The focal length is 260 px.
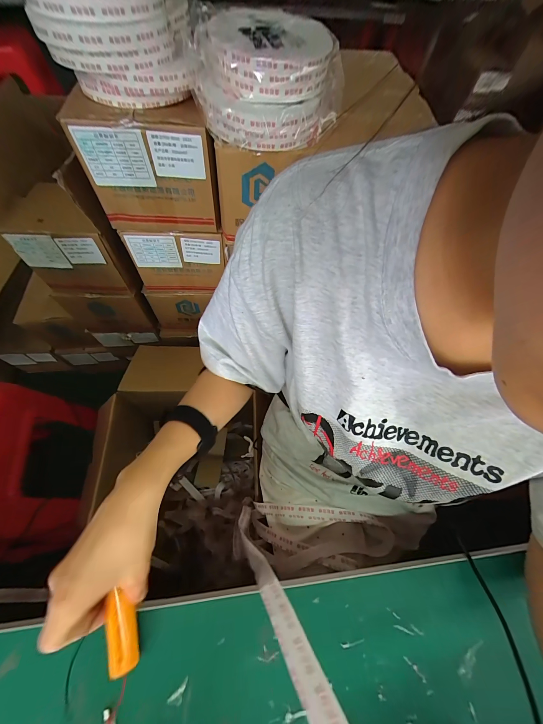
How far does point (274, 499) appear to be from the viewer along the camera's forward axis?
46.9 centimetres

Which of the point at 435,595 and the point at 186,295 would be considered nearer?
the point at 435,595

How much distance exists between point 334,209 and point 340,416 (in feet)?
0.569

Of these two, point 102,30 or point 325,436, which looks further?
point 102,30

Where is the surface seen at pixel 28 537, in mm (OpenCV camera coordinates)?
(-505, 368, 543)

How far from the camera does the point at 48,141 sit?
1.955 feet

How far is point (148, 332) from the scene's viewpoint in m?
0.838

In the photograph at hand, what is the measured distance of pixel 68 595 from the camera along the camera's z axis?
0.182m

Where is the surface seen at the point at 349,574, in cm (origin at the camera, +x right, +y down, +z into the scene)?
(8.0, 21.8, 26.5)

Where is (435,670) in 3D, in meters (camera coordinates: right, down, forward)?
(0.148, 0.277, 0.229)

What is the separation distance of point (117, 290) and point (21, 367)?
718 millimetres

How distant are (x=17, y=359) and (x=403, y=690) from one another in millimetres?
1345

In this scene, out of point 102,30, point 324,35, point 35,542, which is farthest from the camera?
point 35,542

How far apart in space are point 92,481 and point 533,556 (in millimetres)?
803

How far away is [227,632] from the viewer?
0.772ft

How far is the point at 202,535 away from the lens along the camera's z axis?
749mm

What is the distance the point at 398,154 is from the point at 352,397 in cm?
16.9

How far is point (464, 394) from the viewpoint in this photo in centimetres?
20.7

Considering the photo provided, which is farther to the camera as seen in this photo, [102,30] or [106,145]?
[106,145]

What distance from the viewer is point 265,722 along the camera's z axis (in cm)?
21.1

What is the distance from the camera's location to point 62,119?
0.379 meters

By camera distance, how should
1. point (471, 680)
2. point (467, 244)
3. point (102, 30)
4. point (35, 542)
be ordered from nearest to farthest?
1. point (467, 244)
2. point (471, 680)
3. point (102, 30)
4. point (35, 542)

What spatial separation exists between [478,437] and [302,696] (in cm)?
21.8
